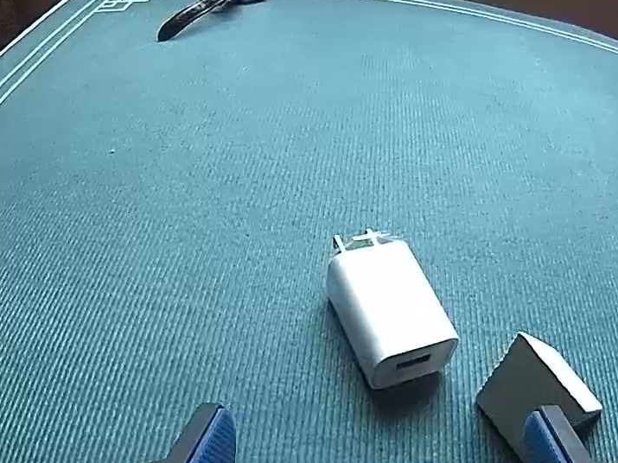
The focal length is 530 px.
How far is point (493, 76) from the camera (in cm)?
34.1
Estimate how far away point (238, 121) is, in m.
0.258
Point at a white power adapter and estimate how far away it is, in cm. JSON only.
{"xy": [400, 334], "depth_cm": 15.8}
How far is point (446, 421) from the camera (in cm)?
16.4
